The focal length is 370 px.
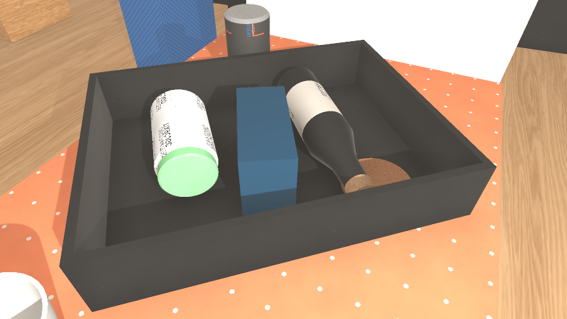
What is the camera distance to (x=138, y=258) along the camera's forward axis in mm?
302

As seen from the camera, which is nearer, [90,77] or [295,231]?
[295,231]

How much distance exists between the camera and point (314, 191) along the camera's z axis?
1.443ft

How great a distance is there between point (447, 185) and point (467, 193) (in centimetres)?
4.0

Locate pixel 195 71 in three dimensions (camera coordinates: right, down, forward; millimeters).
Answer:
(-124, -124, 525)

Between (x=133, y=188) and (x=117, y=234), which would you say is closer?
(x=117, y=234)

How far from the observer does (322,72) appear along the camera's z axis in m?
0.588

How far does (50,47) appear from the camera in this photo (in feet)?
7.432

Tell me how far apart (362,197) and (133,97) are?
359 mm

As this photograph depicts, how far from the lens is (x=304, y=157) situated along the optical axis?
483mm

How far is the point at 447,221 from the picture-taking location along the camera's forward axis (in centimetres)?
41.3

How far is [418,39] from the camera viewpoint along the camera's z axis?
734 millimetres

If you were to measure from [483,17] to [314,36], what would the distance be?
1.078ft

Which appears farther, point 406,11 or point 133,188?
point 406,11

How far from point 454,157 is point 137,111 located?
42.7cm

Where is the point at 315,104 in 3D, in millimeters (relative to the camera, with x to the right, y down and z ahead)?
(40, -70, 470)

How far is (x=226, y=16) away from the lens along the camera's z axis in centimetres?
52.7
